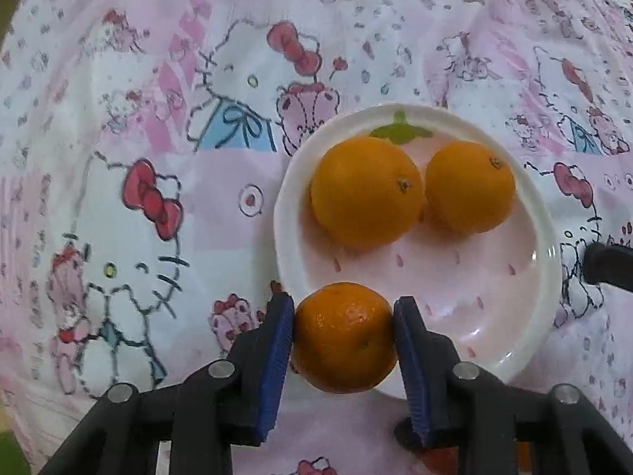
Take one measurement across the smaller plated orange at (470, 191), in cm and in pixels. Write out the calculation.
Real size ~ 6.0 cm
Endpoints: (470, 141), (470, 235)
Size in the image = 235 - 141 = 94 px
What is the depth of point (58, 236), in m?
0.15
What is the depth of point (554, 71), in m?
0.31
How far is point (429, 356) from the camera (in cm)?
8.6
